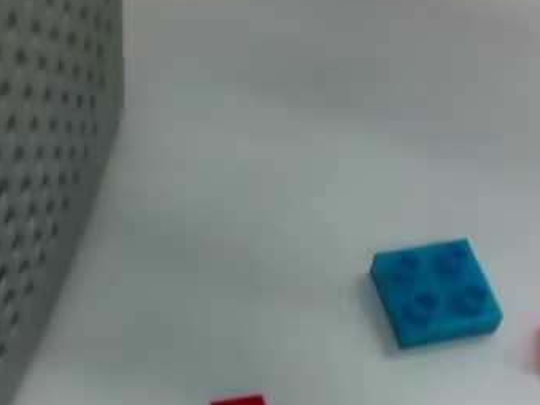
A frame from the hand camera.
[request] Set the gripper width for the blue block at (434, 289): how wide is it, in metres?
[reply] The blue block at (434, 289) has a width of 0.032 m.
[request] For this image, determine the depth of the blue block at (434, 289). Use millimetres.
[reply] The estimated depth of the blue block at (434, 289) from the camera is 297 mm.
